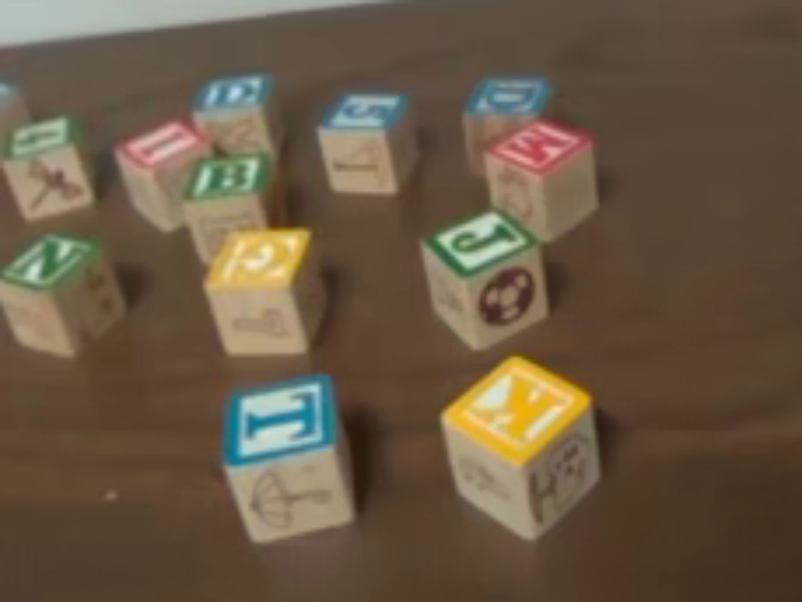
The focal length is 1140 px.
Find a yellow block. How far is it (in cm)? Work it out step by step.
Pixel: (527, 404)
Edges: (479, 443), (555, 375)
Size in the image = √((555 - 479)² + (443 - 375)²) = 102 px
Physical size ≈ 2.8 cm
Distance = focal length · physical size / size in the image = 1140 · 2.8 / 102 = 31.3 cm
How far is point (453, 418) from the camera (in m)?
0.303
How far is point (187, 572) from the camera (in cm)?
30.9
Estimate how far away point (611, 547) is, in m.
0.298
